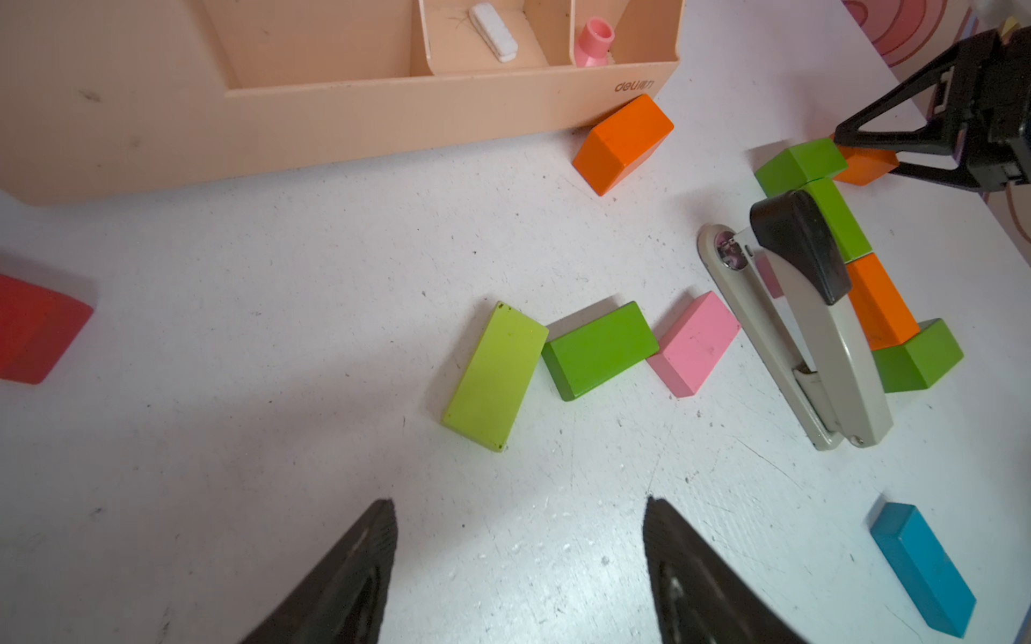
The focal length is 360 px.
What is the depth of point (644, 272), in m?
0.227
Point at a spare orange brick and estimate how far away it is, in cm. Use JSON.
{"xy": [622, 142], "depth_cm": 21.4}
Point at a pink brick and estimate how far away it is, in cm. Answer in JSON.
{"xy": [695, 343], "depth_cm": 20.5}
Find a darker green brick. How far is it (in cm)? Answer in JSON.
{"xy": [600, 350], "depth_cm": 18.4}
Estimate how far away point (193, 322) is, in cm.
14.7
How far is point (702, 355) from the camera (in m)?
0.204
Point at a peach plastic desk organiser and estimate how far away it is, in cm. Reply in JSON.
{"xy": [335, 112], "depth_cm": 15.4}
